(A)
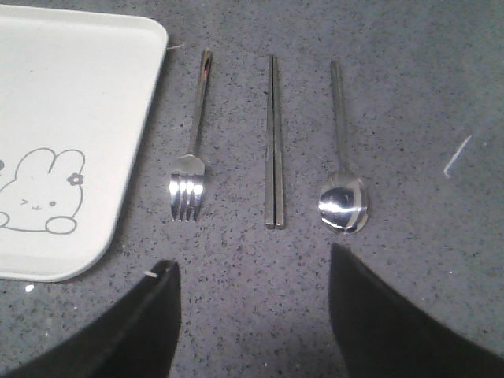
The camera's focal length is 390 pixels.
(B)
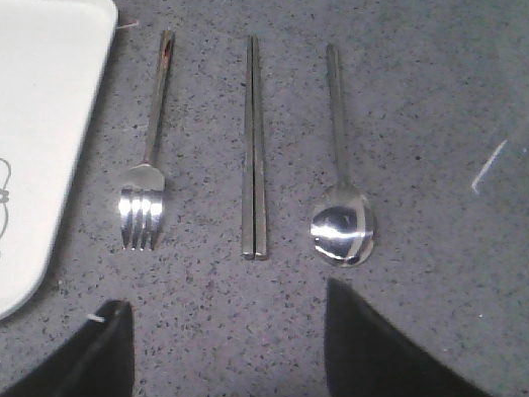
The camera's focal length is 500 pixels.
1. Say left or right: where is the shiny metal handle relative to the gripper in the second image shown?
left
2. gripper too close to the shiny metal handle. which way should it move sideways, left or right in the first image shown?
left
